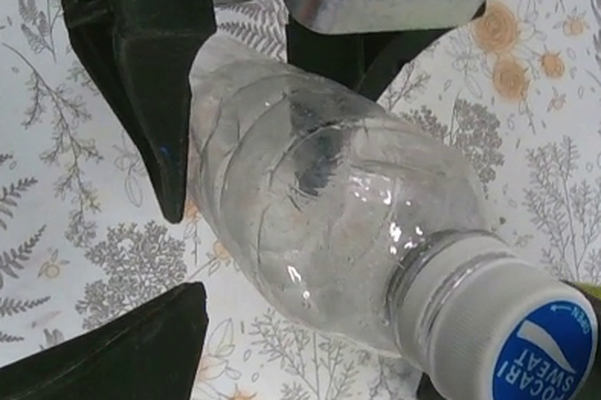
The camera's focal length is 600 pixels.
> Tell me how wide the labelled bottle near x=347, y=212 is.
Side to side, the width of the labelled bottle near x=347, y=212 is about 2.1 inches.
